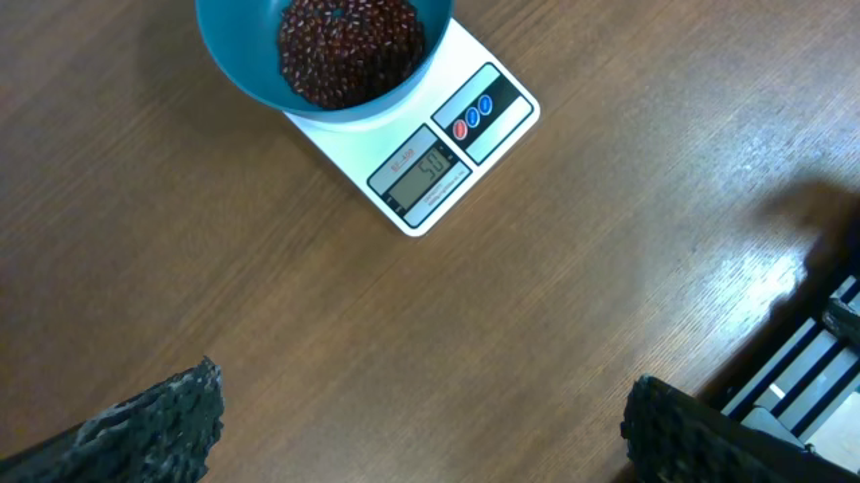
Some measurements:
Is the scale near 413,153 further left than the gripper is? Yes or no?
Yes
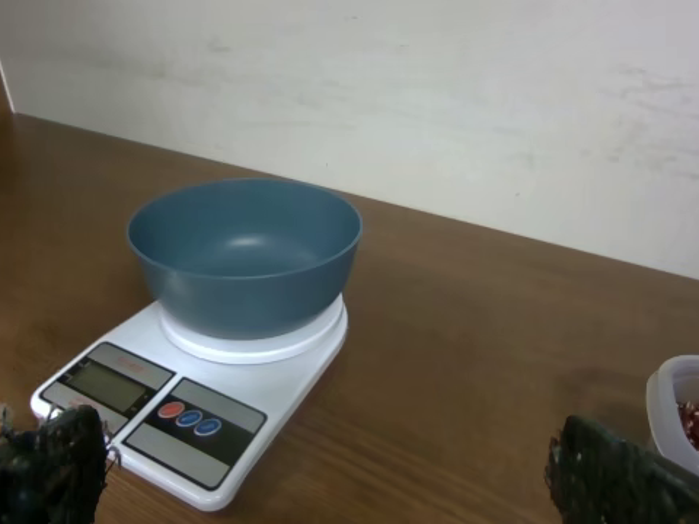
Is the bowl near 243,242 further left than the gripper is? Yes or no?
Yes
